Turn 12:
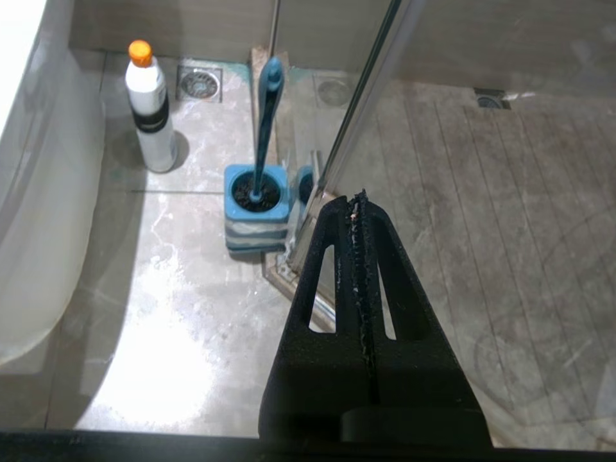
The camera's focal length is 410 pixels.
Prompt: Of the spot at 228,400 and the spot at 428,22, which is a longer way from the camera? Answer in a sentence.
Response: That would be the spot at 228,400.

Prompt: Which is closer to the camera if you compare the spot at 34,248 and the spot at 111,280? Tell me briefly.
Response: The spot at 34,248, it seems.

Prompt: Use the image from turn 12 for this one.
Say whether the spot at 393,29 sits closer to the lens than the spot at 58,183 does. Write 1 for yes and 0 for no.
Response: 1

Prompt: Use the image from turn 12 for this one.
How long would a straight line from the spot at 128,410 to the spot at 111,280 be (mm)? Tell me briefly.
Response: approx 219 millimeters

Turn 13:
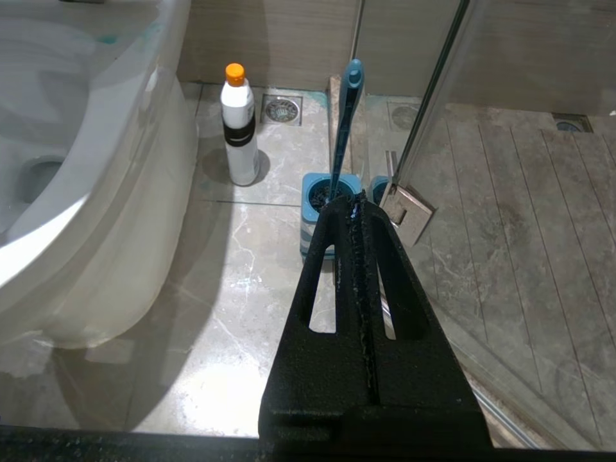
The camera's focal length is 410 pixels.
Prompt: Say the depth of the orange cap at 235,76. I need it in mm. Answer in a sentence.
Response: That's 705 millimeters.

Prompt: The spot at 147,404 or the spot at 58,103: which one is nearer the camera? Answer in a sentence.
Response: Pretty sure it's the spot at 58,103.

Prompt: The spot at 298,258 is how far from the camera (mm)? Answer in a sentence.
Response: It's about 826 millimeters away.

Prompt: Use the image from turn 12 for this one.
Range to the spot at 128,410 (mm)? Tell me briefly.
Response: 644 millimeters from the camera.

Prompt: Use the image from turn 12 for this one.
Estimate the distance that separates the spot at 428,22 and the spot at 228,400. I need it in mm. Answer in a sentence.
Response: That's roughly 614 millimeters.

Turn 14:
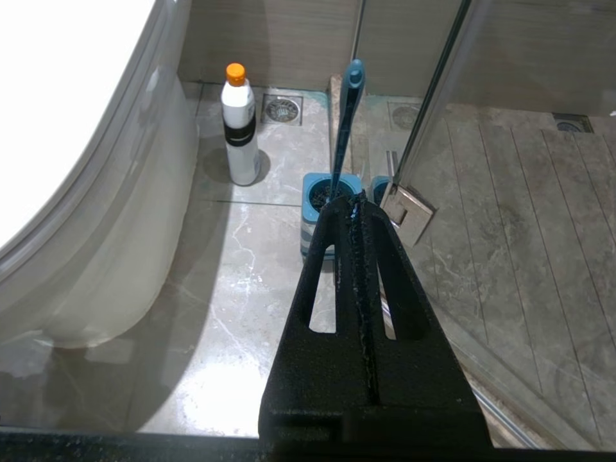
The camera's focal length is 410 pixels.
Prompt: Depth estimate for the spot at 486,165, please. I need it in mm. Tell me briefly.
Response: About 408 millimeters.

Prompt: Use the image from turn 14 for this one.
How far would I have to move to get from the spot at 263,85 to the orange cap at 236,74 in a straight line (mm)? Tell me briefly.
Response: Just about 384 millimeters.

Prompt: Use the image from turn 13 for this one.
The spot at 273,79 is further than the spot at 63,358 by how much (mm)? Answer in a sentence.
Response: Depth difference is 343 millimeters.

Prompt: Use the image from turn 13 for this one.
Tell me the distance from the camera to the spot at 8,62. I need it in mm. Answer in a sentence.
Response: The spot at 8,62 sits about 556 millimeters away.

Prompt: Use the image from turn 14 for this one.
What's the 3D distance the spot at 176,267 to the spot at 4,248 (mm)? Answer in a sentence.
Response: It's about 461 millimeters.

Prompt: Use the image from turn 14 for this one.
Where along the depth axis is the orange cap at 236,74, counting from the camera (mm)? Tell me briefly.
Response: 698 millimeters or so.

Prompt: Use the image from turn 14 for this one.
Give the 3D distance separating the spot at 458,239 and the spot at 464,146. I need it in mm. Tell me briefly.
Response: ~133 millimeters

